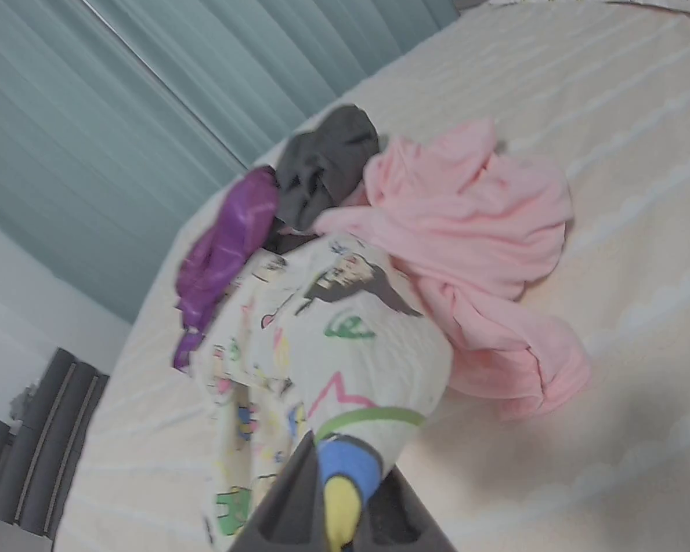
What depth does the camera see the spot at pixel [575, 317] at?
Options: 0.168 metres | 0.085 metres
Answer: 0.168 metres
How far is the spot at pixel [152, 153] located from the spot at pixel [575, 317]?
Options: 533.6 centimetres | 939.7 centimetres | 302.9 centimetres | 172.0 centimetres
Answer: 172.0 centimetres
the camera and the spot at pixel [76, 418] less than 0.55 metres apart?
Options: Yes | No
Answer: No
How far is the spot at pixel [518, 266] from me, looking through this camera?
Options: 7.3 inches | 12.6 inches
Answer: 7.3 inches
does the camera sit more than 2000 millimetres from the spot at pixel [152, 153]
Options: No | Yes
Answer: No
